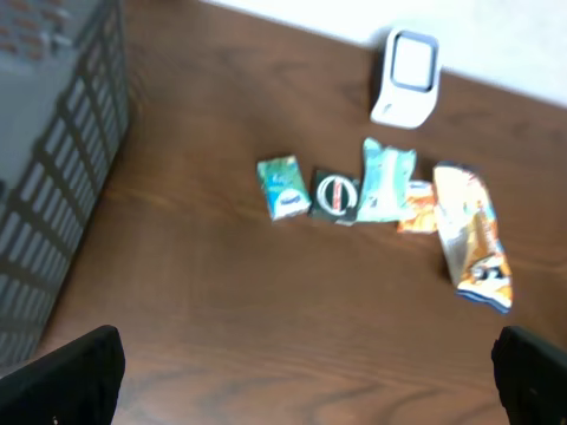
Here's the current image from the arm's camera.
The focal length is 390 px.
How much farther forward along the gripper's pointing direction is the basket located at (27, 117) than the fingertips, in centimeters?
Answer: Approx. 14.1 centimeters.
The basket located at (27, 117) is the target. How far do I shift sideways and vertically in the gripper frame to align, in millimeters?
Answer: To center the basket located at (27, 117) on the tool axis, the gripper moves 153 millimeters left and 27 millimeters up.
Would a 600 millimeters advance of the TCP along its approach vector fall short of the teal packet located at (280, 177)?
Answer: no
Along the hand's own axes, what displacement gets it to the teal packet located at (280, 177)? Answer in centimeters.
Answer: It's 3.2 centimeters left, 10.6 centimeters down and 39.8 centimeters forward in the gripper's frame.
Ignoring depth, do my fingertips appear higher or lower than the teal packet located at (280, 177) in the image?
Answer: In the image, the fingertips appear lower than the teal packet located at (280, 177).
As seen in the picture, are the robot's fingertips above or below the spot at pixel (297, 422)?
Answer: In the picture, the robot's fingertips are above the spot at pixel (297, 422).
